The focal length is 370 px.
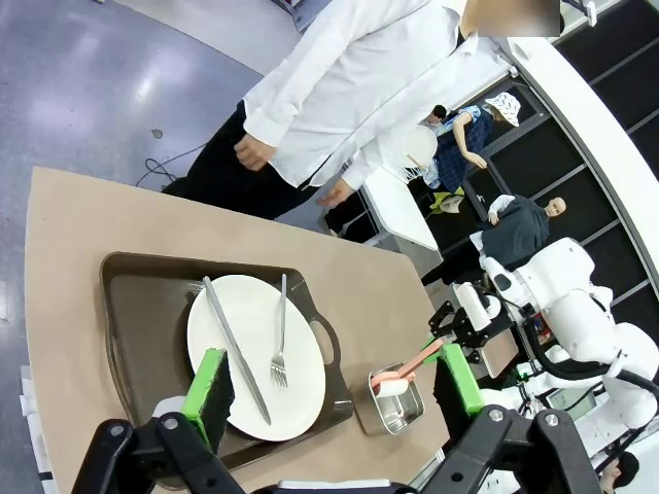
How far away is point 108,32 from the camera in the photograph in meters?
1.82

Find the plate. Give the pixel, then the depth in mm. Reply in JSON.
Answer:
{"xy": [252, 351], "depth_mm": 523}

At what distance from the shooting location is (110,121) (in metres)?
1.57

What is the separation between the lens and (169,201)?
1.824ft

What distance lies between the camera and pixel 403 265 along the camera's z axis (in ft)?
4.00

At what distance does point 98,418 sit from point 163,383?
9.7cm

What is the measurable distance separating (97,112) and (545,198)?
4603 millimetres

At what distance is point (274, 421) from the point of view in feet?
1.57

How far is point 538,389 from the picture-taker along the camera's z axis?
1.70 metres

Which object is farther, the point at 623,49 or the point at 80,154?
the point at 623,49

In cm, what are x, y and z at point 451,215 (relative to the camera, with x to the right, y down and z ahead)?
(168.1, -50.8, 492.3)

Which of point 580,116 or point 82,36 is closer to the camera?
point 82,36

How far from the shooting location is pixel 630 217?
128.21 inches

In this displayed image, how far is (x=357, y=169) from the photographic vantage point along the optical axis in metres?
0.93

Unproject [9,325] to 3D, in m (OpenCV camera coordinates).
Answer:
(-0.996, 0.228, 0.846)

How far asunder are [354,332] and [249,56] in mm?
3395

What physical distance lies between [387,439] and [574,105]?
189.50 inches

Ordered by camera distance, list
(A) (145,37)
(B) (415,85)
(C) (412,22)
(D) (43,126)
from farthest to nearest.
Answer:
(A) (145,37) > (D) (43,126) > (B) (415,85) > (C) (412,22)
